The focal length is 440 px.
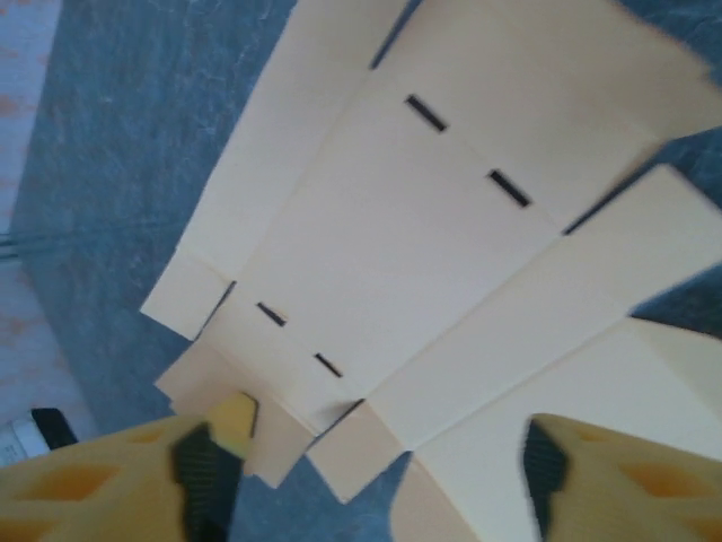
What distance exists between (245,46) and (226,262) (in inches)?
5.09

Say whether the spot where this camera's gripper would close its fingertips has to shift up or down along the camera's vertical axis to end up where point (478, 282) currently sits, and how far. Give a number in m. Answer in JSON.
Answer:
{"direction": "up", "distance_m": 0.028}

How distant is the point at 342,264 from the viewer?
0.237 meters

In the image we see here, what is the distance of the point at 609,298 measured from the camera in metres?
0.173

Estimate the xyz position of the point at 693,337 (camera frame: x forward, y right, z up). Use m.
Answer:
(0.159, 0.120, -0.025)

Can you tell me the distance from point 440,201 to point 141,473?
0.167 meters

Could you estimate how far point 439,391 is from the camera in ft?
0.761

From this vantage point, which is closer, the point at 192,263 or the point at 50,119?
the point at 192,263

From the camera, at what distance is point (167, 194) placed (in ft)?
1.140

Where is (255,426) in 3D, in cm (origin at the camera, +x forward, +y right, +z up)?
(27.3, -6.8, -9.9)

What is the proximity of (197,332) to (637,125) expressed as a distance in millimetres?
246

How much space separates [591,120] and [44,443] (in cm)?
29.4

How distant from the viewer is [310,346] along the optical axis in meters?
0.262

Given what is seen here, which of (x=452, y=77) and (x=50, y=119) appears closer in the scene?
(x=452, y=77)

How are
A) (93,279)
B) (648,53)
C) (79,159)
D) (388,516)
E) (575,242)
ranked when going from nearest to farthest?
(648,53) < (575,242) < (388,516) < (79,159) < (93,279)

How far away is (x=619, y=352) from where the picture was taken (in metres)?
0.175

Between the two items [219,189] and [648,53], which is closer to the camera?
[648,53]

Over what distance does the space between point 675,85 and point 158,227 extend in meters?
0.355

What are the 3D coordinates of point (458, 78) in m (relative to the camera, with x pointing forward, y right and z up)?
(0.190, 0.040, 0.082)

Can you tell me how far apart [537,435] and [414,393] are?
16.0 centimetres

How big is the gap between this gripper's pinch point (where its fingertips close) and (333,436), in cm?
19.3

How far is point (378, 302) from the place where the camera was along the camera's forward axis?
23.5 centimetres

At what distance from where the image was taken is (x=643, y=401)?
174 mm

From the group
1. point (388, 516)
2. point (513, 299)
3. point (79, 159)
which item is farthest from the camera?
point (79, 159)

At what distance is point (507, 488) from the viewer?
22.0cm

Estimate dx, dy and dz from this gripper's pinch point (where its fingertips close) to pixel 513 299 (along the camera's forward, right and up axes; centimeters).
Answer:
(10.4, 6.6, 2.1)

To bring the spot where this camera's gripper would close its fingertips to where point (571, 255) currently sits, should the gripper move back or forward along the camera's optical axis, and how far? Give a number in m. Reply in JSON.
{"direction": "forward", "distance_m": 0.085}
